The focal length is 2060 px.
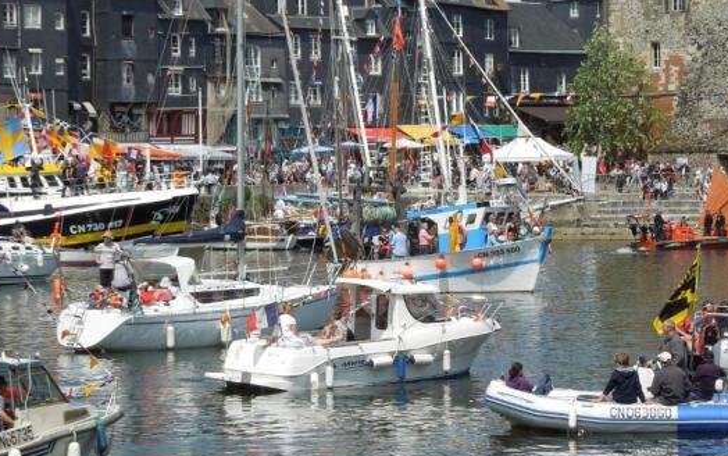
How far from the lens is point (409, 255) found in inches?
2362

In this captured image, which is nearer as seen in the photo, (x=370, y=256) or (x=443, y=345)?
(x=443, y=345)

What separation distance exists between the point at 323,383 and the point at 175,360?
6.19m

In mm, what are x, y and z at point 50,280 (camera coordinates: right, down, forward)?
(-9864, 1640, 65093)

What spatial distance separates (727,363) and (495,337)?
13.6m

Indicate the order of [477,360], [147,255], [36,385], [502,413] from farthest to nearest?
[147,255] → [477,360] → [502,413] → [36,385]

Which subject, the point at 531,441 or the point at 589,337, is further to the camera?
the point at 589,337

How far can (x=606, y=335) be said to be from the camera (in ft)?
166

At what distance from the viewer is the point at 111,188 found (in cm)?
7656

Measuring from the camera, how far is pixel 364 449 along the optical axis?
35.4m

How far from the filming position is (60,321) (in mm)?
46574

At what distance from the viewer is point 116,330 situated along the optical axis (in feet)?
150

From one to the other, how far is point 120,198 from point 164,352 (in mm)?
27871

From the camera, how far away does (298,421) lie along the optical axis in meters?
37.8

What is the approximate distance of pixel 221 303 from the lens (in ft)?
154

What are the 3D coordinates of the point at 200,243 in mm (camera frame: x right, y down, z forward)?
(-4423, 433, 55978)

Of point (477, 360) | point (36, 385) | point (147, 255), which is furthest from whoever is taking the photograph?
point (147, 255)

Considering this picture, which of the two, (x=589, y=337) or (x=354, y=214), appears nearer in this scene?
(x=589, y=337)

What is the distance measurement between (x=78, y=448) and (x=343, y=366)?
1108 cm

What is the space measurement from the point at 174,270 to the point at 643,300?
17419mm

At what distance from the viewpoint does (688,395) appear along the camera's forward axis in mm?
35551

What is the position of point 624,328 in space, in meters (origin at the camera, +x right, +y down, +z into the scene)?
(6.60, 2.55, 52.29)

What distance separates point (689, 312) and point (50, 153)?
40.6 m
